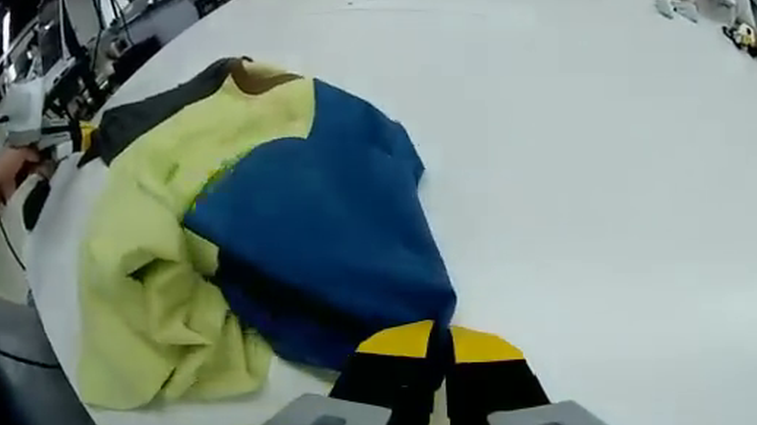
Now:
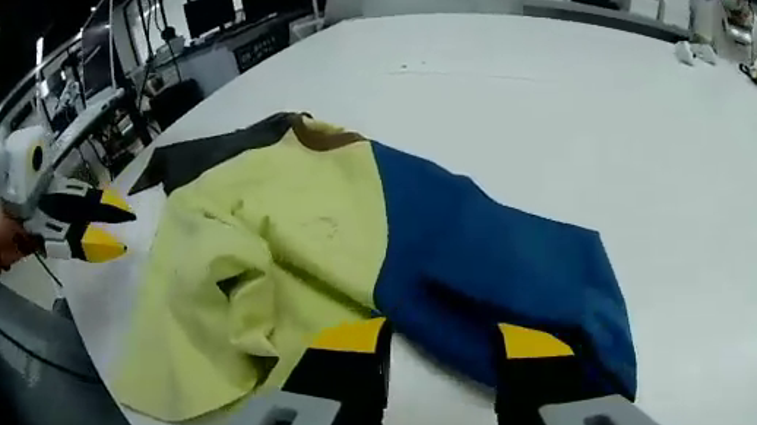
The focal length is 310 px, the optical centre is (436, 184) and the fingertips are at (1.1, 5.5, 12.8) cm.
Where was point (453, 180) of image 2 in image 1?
[388, 126]
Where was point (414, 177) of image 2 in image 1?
[351, 119]
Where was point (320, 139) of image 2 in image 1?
[259, 82]
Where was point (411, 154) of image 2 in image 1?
[354, 94]
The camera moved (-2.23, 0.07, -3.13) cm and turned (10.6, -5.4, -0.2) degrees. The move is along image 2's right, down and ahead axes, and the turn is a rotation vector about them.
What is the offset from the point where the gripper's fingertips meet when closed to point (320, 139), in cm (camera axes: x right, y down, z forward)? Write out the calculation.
Match in image 1: (259, 82)
Lens distortion: too large to triangulate
Depth by eye ≈ 29.9 cm
Right of the camera ≈ -11.9 cm
Down from the camera ≈ -4.7 cm
From the fingertips = (right, down, depth) - fingertips = (-11.9, -4.7, 29.9) - (1.1, 5.5, 12.8) = (-13.0, -10.2, 17.1) cm
Would the fingertips close on that exact spot? no
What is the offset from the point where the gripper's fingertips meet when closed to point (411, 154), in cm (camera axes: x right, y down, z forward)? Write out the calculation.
Match in image 1: (354, 94)
Lens distortion: too large to triangulate
Depth by eye ≈ 27.3 cm
Right of the camera = (x - centre x) · depth / focal length = (411 - 436) · 27.3 / 310 = -2.2 cm
Down from the camera = (y - centre y) · depth / focal length = (154 - 184) · 27.3 / 310 = -2.6 cm
From the fingertips = (right, down, depth) - fingertips = (-2.2, -2.6, 27.3) - (1.1, 5.5, 12.8) = (-3.3, -8.1, 14.5) cm
Would the fingertips close on that exact spot? no
